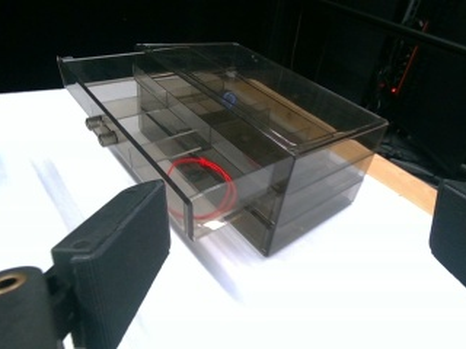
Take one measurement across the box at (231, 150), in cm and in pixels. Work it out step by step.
Physical size ≈ 30.1 cm
Opposite edges: (59, 61), (342, 207)
Size in the image = √((342 − 59)² + (207 − 61)²) = 318 px
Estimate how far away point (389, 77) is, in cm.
183.9
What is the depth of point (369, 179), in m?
0.401
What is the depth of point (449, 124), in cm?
167.3
